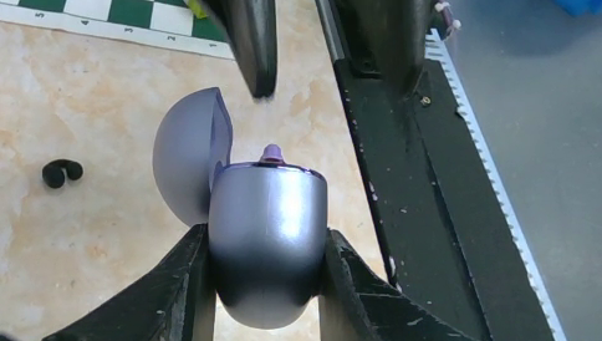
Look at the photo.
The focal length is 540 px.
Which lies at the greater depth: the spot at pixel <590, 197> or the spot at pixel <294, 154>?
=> the spot at pixel <590, 197>
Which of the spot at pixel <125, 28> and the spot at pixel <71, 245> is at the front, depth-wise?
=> the spot at pixel <71, 245>
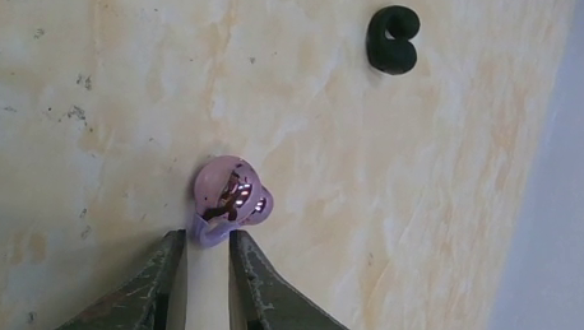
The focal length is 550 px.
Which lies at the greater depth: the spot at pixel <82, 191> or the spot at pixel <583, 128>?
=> the spot at pixel <583, 128>
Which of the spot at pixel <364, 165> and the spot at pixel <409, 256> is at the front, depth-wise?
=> the spot at pixel <364, 165>
